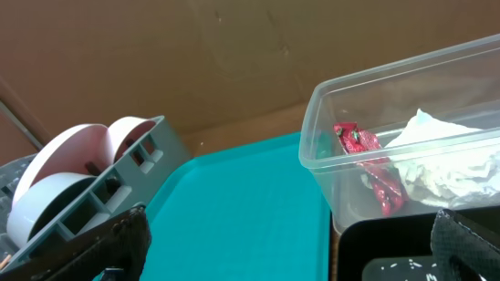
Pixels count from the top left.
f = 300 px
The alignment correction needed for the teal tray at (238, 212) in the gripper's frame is 71 millimetres left and 218 millimetres down.
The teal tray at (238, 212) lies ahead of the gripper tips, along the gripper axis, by 242 millimetres.
